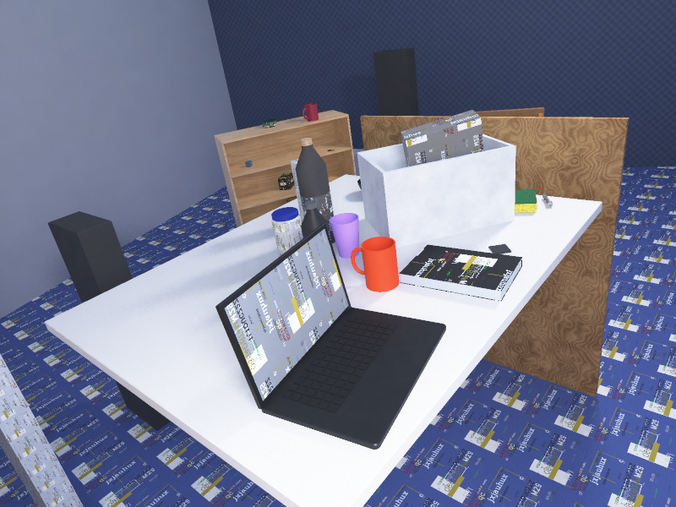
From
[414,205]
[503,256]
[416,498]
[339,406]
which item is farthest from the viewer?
[416,498]

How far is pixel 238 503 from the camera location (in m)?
1.71

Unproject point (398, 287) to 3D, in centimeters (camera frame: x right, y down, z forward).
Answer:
(14.5, 8.2, 116.6)

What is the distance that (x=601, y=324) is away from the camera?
1778mm

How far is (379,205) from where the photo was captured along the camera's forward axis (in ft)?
4.51

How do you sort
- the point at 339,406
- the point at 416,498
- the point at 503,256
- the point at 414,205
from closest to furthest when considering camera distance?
the point at 339,406, the point at 503,256, the point at 414,205, the point at 416,498

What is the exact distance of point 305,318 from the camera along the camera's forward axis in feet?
3.13

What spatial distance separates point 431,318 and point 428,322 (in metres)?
0.03

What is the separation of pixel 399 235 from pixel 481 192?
0.26m

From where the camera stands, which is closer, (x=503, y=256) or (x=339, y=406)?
(x=339, y=406)

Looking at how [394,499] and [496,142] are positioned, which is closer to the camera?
[496,142]

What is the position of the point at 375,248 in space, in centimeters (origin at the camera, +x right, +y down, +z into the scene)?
(9.2, -1.1, 119.5)

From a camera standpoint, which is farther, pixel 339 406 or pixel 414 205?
pixel 414 205

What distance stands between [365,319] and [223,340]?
1.034 feet

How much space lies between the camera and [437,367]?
2.919 feet

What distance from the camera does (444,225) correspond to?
137.0cm

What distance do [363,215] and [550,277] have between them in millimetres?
776

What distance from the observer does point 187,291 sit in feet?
4.27

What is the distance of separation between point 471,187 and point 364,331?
0.58 metres

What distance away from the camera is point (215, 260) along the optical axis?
1458 mm

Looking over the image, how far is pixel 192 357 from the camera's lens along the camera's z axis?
102.9 centimetres

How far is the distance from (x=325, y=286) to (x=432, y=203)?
474 mm

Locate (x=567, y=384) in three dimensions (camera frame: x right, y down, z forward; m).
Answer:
(0.934, 0.532, 1.980)
